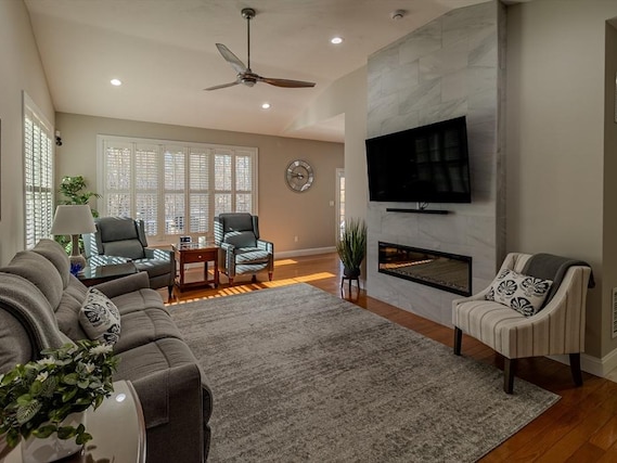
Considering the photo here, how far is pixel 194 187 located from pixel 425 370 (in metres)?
5.46

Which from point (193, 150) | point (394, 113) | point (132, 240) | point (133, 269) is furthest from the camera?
point (193, 150)

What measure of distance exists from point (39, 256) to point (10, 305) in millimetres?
1098

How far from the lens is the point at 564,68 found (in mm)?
2891

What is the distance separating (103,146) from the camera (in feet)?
19.4

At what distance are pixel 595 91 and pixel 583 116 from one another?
0.61ft

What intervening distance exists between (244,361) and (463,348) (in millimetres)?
1952

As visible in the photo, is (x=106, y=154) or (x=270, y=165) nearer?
(x=106, y=154)

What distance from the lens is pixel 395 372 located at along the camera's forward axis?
8.95ft

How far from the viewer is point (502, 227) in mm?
3347

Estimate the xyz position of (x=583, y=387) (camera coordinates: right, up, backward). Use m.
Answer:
(2.00, -1.13, -2.59)

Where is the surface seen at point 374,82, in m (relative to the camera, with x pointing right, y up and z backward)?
(0.86, 1.95, -4.61)

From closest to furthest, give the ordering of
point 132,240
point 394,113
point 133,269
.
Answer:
point 133,269 < point 394,113 < point 132,240

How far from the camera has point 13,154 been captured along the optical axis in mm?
2914

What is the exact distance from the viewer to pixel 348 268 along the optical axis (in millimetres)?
4950

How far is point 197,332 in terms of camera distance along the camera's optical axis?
3497 mm

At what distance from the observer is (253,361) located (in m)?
2.90

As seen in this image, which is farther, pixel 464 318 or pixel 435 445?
pixel 464 318

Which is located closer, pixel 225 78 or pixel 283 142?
pixel 225 78

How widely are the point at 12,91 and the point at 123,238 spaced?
2533 millimetres

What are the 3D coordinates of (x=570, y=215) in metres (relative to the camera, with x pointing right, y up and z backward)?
(2.14, 0.13, -2.90)

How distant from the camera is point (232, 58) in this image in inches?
128

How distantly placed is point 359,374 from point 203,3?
11.8 ft
